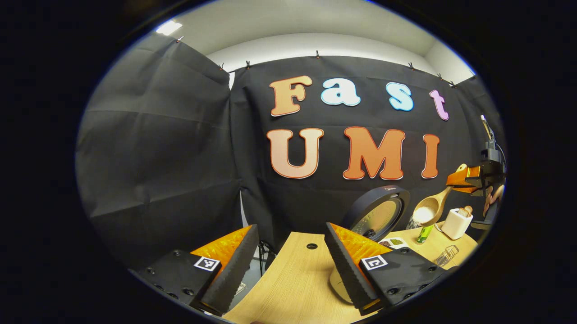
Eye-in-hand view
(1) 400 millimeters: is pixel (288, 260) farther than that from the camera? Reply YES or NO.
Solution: YES
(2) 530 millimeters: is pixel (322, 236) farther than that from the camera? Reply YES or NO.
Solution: YES
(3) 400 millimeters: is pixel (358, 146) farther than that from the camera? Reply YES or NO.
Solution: YES
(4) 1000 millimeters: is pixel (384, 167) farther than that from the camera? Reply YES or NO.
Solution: NO
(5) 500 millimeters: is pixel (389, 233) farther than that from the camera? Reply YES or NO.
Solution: YES
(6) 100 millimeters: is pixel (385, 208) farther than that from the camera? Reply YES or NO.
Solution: YES
